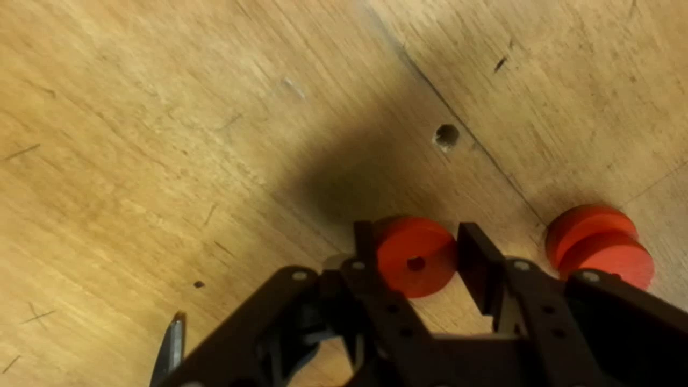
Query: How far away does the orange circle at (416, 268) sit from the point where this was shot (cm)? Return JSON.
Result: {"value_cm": 16.5}
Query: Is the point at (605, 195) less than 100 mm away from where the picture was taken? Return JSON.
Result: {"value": false}
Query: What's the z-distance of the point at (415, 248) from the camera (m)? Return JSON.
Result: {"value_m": 0.160}
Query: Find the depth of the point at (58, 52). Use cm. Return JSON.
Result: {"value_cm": 14.7}
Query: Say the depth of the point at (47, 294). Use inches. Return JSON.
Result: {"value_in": 7.5}
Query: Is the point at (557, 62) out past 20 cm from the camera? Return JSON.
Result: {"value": false}
